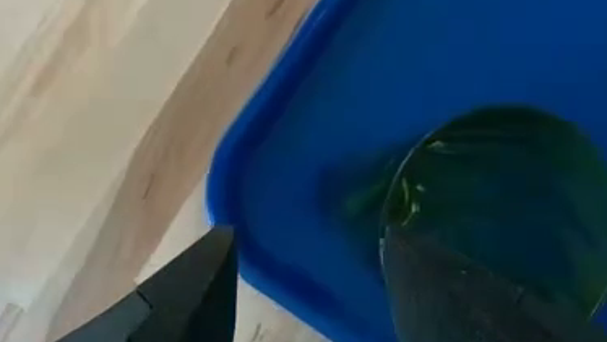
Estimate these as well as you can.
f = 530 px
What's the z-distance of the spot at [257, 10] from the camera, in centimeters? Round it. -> 33
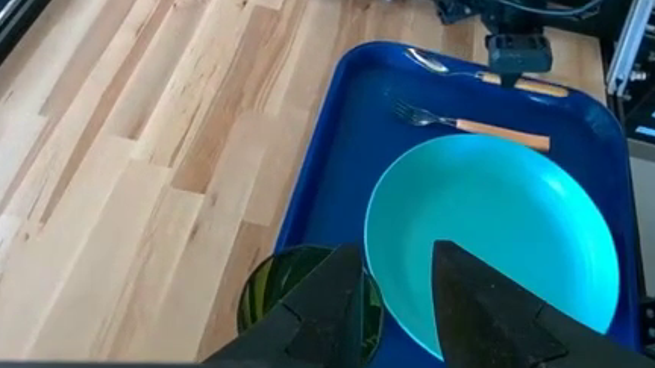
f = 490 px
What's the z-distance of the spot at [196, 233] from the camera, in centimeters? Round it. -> 50
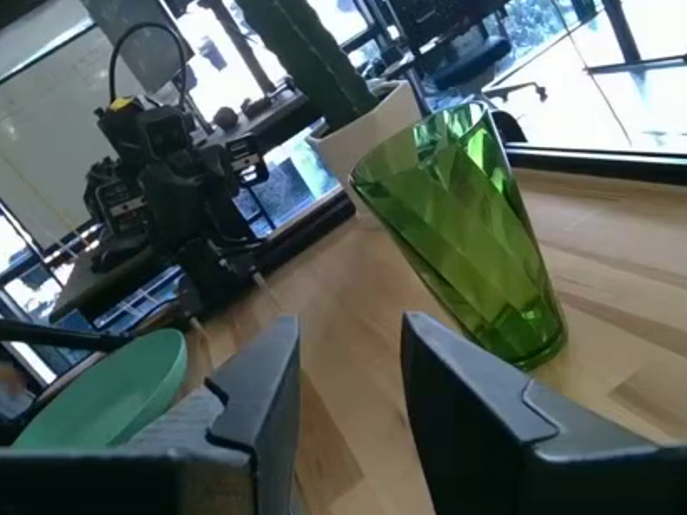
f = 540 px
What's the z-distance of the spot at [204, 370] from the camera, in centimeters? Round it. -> 61
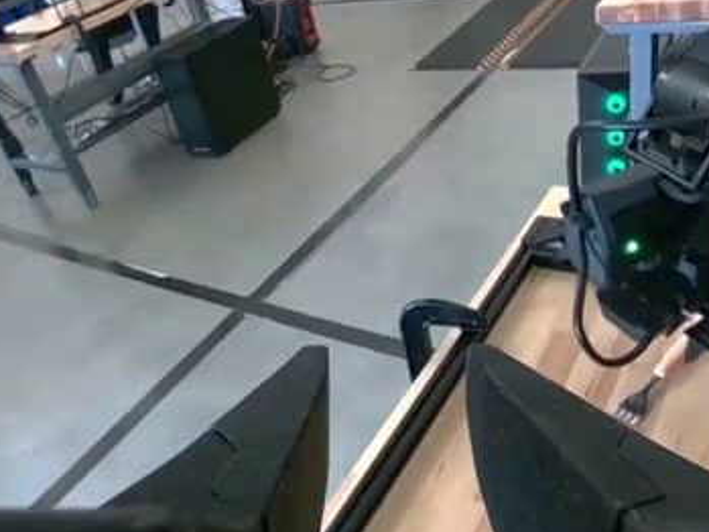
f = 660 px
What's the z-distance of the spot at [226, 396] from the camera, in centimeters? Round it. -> 204
